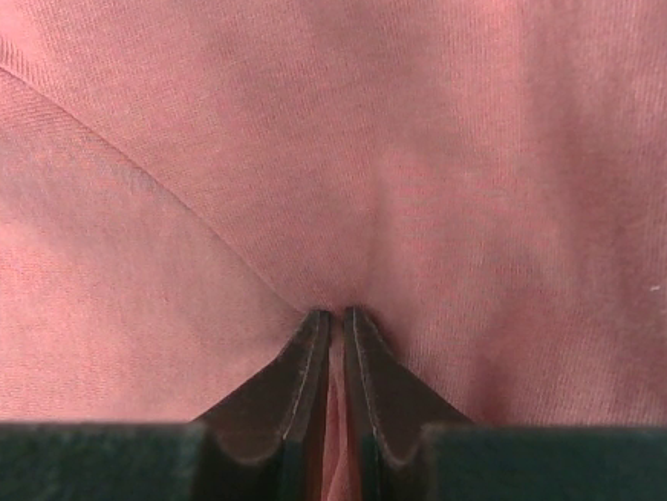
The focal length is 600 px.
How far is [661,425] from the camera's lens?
3.94 inches

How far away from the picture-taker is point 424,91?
0.384 ft

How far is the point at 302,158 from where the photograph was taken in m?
0.125

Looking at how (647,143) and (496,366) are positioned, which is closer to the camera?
(647,143)

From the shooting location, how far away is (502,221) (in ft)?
0.388

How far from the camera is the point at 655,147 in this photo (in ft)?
0.292

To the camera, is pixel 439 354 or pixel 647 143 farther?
pixel 439 354

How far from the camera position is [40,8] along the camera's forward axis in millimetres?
107

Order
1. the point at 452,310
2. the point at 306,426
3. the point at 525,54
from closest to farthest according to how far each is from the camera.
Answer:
the point at 306,426
the point at 525,54
the point at 452,310

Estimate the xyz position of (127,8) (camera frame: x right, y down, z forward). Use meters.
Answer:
(-0.038, -0.044, 0.109)

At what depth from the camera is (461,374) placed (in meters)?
0.127

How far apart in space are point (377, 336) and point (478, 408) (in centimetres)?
2.6

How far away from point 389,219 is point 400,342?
0.090 ft

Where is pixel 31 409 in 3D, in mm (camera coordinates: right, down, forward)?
(-74, 39, 147)

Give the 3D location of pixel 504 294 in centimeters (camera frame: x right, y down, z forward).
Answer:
(3.4, 0.9, 12.0)

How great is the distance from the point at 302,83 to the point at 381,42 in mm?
17

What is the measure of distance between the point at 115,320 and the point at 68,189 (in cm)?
3.2

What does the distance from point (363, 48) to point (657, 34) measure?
0.170ft

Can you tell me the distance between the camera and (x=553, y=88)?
4.10 inches

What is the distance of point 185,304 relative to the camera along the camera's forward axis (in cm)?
13.8

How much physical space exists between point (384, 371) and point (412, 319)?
32mm

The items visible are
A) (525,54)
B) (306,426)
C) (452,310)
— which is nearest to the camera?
(306,426)

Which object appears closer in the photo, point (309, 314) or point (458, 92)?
point (458, 92)
